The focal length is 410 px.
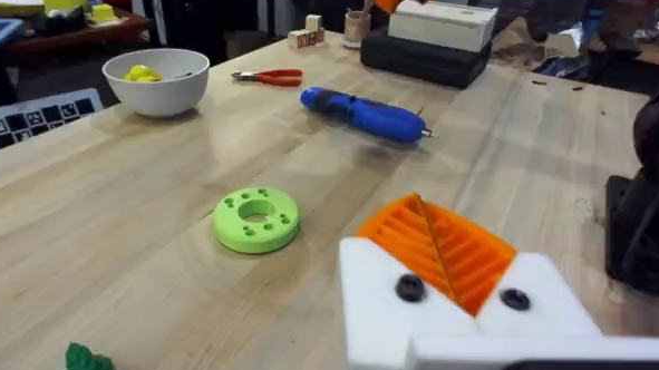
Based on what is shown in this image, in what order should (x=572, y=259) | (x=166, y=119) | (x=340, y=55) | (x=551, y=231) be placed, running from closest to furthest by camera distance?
1. (x=572, y=259)
2. (x=551, y=231)
3. (x=166, y=119)
4. (x=340, y=55)

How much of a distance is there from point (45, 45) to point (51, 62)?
2594mm

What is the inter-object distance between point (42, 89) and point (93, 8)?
75.34 inches

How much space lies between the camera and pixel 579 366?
0.259ft

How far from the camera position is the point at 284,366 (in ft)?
0.993

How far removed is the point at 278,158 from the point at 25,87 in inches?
128.78

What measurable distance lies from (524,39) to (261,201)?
34.28 inches

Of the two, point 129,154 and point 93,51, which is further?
point 93,51

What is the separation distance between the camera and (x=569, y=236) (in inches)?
17.40

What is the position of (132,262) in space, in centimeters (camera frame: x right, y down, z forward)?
(-18.6, 7.3, 37.7)

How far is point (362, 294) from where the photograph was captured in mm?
110

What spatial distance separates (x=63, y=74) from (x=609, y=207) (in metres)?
3.708

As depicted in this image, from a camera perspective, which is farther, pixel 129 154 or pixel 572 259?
pixel 129 154

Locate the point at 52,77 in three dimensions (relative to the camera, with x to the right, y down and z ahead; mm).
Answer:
(-2135, -830, 3092)

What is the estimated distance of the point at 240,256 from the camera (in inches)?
15.41

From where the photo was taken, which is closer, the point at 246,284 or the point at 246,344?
the point at 246,344

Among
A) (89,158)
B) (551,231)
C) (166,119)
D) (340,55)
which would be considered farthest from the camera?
(340,55)

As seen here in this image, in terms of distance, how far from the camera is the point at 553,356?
81 mm

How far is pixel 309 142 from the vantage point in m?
0.583

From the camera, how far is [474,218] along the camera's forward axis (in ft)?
1.501

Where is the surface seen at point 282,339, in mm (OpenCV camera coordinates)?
(-37, 123, 321)

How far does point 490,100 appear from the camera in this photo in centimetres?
74.0

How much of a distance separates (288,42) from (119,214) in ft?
2.159
